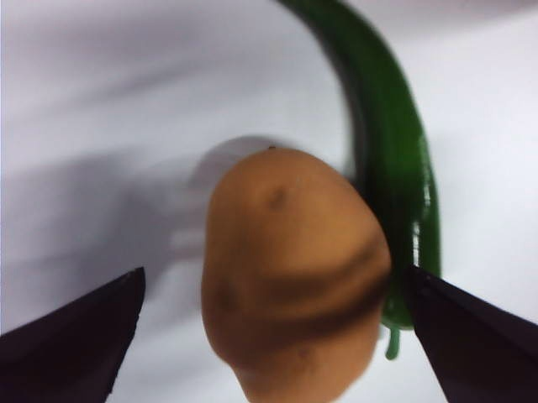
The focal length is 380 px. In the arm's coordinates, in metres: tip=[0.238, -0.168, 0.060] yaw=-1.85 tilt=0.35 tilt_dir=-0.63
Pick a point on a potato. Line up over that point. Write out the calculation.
Potato: pixel (294, 278)
Spot straight below the gripper: (275, 279)
Error right in the picture ≈ 0.003 m
Error up in the picture ≈ 0.004 m
Picture right, in the arm's axes = (cos(yaw), sin(yaw)) = (cos(-1.85), sin(-1.85)) = (-0.276, -0.961)
Picture up, in the arm's axes = (-sin(yaw), cos(yaw)) = (0.961, -0.276)
Move = error right × picture right + error up × picture up = 0.003 × (-0.276, -0.961) + 0.004 × (0.961, -0.276) = (0.003, -0.004) m
New position = tip + move = (0.238, -0.168) + (0.003, -0.004) = (0.241, -0.172) m
Length of the move = √(0.003² + (-0.004)²) = 0.005 m
Lined up before the move (within 0.02 m)? 0.005 < 0.02, so yes
